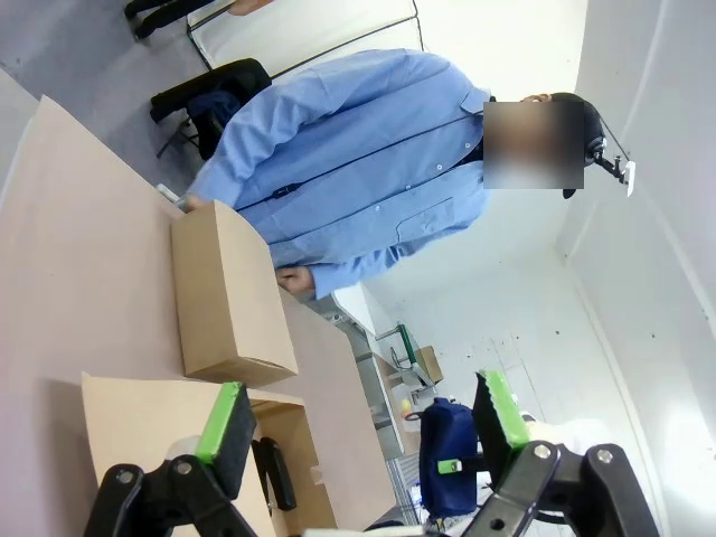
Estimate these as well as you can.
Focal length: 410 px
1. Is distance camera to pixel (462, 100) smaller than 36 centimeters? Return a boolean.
False
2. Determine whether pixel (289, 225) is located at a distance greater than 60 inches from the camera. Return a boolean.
False
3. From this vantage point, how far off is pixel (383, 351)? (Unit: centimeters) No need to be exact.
It's about 246 centimeters away.
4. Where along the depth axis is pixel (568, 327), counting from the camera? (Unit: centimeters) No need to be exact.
That's 368 centimeters.
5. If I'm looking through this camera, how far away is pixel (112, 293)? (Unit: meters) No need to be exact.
That's 0.40 meters.
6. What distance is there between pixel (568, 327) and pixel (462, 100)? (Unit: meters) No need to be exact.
~3.63 meters
